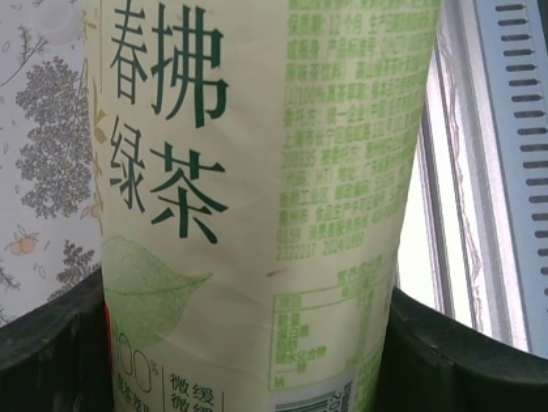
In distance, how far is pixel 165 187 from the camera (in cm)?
6.9

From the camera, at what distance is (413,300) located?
0.107 m

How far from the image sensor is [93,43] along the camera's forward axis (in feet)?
0.243

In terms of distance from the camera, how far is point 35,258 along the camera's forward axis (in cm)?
33.0

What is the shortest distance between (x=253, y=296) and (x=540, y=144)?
315 mm

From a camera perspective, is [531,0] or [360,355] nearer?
[360,355]

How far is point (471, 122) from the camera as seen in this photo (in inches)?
13.29

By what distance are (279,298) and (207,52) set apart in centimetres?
3.4

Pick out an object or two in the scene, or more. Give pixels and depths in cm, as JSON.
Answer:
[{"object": "pale yellow-green label", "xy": [267, 149], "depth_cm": 6.3}]

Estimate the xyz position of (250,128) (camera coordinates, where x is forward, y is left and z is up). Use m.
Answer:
(0.062, 0.003, 0.009)

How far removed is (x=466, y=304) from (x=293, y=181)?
0.913 feet

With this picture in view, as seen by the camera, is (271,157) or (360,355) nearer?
(271,157)

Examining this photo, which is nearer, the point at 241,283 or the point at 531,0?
the point at 241,283

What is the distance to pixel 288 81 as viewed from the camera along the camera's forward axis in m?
0.060

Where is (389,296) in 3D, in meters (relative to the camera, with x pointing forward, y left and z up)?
(0.091, -0.020, -0.016)

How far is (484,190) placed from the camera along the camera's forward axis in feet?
1.074

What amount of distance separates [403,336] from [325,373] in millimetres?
19

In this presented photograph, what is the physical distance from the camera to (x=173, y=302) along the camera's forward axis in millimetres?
76
